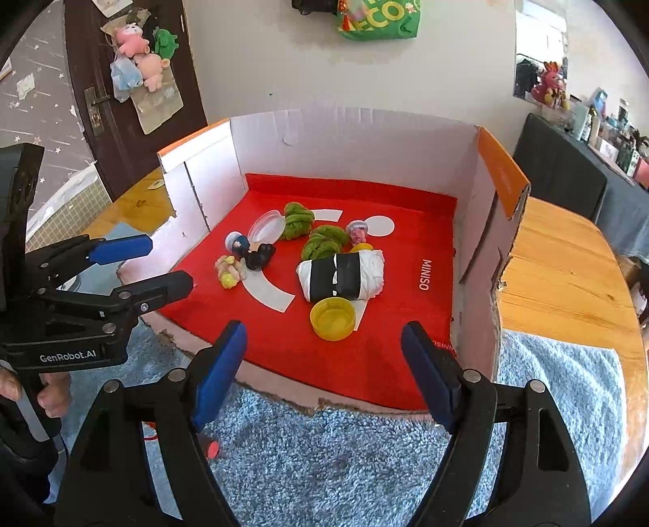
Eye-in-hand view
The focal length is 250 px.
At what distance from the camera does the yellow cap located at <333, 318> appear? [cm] 17cm.
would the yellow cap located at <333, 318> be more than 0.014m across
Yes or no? Yes.
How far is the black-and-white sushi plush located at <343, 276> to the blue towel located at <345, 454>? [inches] 5in.
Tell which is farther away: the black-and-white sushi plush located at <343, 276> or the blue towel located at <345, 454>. The black-and-white sushi plush.
